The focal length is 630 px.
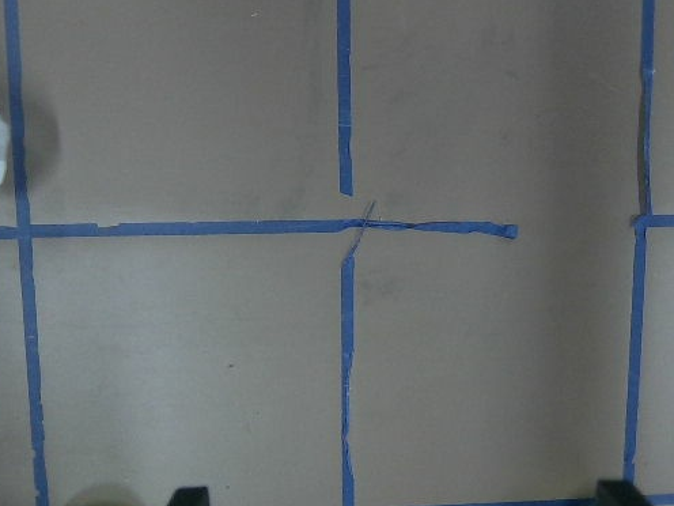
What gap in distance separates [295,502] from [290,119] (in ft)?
1.036

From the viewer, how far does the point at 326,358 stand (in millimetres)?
517

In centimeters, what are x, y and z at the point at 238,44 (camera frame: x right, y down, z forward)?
(-7.5, -15.9, 48.7)

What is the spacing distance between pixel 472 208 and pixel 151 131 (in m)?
0.259

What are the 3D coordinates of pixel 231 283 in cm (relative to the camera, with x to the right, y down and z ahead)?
(-8.4, 2.5, 50.7)

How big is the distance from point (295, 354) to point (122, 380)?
0.460 ft

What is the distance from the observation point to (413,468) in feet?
1.737

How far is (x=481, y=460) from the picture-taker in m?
0.531

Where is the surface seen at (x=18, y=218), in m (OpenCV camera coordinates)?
(-0.246, -0.027, 0.494)

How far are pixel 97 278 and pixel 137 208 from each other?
2.52 inches

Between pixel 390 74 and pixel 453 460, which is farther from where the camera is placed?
pixel 453 460

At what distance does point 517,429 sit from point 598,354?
0.093 meters

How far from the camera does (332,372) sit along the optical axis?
51.8cm

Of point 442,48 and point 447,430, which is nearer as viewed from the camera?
point 442,48

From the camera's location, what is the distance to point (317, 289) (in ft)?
1.674

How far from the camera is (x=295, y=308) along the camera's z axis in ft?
1.677

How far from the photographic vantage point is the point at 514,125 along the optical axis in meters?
0.504

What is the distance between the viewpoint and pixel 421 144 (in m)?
0.502

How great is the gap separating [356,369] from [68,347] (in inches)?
9.10

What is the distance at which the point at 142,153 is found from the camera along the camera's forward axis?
493 millimetres

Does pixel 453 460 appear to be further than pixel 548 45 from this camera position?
Yes
